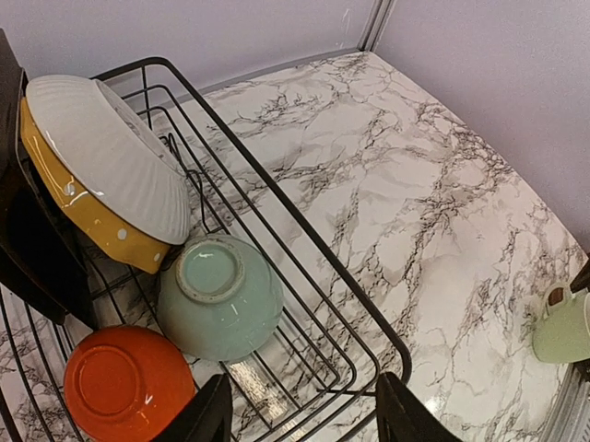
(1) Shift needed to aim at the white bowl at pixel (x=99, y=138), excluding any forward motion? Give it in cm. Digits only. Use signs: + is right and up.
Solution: [-13, 7]
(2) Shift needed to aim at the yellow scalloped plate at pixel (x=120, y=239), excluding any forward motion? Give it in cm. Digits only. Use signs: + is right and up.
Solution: [-12, 1]
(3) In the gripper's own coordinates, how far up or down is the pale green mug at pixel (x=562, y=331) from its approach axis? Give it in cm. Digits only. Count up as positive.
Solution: -15
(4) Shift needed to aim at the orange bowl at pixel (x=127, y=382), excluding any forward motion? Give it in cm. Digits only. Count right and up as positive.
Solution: [-12, -8]
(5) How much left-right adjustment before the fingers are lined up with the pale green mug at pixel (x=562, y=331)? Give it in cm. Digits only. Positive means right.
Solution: 33
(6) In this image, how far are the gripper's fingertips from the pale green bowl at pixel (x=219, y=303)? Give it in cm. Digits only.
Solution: 14
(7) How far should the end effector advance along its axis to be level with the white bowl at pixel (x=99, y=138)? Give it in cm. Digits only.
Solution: 11
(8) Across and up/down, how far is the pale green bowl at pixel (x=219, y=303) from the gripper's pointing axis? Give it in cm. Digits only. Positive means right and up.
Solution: [-6, -5]
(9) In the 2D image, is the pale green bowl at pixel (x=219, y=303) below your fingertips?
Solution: no
